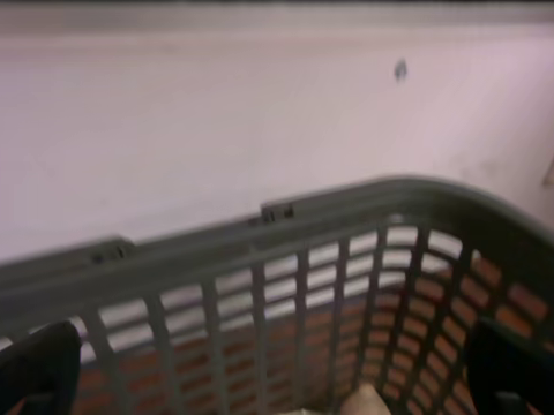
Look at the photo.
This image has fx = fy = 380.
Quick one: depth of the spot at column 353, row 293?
about 31.9 centimeters
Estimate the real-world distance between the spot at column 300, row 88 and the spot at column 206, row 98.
about 9.3 centimeters
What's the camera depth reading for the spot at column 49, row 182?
about 33.1 centimeters
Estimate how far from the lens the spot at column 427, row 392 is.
about 34.8 centimeters
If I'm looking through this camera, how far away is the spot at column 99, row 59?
about 29.7 centimeters
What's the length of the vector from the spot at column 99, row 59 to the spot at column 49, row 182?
about 11.8 centimeters
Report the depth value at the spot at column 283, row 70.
about 35.2 centimeters
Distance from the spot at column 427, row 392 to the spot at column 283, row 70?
about 33.3 centimeters
